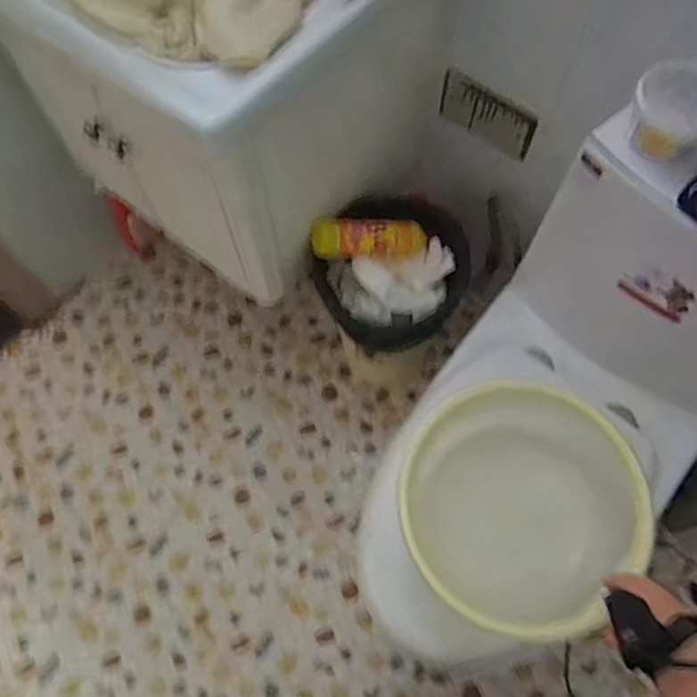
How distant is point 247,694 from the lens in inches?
44.73

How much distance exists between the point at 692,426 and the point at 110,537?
1119 mm

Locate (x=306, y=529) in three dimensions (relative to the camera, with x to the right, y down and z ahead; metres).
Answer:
(-0.089, 0.379, 1.253)

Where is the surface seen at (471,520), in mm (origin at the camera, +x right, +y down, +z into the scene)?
(157, 220, 766)

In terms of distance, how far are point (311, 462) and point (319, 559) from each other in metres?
0.201

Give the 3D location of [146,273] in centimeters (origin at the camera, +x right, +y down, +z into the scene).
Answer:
(-50.3, -18.8, 149.2)

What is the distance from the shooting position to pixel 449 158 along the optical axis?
1.113 meters

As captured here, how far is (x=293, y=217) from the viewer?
3.304 feet

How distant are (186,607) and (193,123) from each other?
967mm

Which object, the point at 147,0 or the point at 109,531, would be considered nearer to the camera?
the point at 147,0

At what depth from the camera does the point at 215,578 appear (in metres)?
1.223

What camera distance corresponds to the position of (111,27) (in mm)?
709

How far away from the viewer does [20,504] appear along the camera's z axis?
1.284 metres

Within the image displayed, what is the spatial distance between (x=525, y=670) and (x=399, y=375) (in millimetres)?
633

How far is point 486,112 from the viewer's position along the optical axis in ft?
3.283

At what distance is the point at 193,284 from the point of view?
1.473 metres

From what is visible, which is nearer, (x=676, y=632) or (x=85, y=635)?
(x=676, y=632)

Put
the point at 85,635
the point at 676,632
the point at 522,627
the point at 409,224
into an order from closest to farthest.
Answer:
the point at 676,632, the point at 522,627, the point at 409,224, the point at 85,635

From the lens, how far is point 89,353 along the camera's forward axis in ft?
4.644

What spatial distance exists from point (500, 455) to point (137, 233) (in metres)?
1.078

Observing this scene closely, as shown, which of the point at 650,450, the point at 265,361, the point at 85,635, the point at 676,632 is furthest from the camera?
the point at 265,361

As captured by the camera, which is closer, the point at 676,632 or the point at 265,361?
the point at 676,632

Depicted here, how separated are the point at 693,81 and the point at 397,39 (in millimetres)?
480
